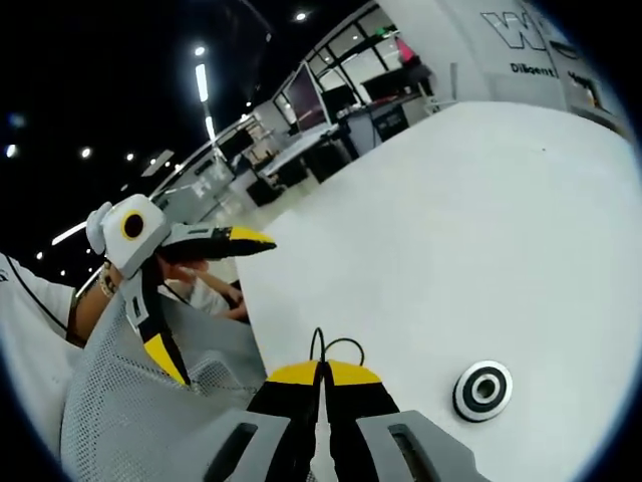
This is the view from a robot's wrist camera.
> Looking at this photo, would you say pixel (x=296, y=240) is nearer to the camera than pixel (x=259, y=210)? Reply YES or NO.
YES
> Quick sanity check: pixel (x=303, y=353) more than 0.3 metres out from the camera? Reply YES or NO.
NO
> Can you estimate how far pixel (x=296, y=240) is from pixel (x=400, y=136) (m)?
0.50
